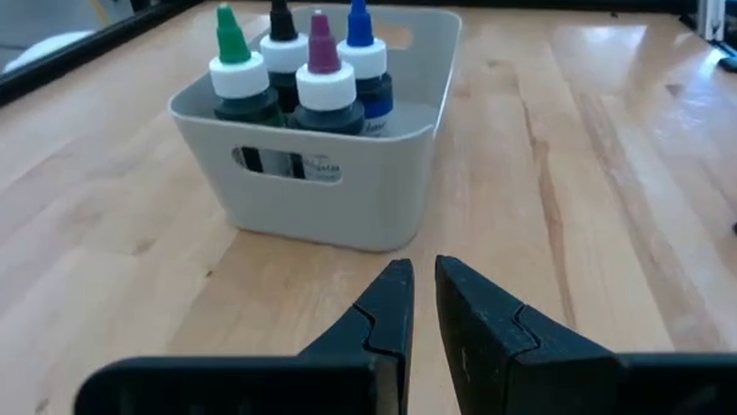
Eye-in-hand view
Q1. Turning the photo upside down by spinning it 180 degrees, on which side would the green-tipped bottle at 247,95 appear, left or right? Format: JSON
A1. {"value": "right"}

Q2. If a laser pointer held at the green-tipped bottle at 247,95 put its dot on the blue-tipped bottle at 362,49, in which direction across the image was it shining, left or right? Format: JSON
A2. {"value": "right"}

